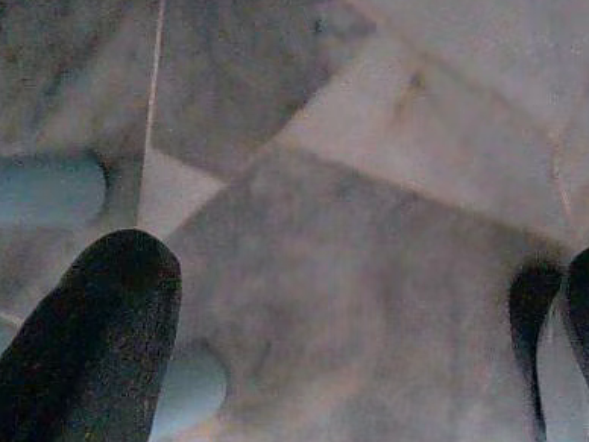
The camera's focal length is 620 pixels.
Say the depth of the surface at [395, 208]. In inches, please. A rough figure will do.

25 inches

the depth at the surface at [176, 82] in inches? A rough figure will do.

27 inches

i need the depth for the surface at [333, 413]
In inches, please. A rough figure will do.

25 inches

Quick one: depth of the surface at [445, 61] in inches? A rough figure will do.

24 inches

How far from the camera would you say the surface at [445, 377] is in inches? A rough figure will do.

24 inches

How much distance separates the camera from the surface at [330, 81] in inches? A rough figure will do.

25 inches

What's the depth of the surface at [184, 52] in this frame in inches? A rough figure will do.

27 inches

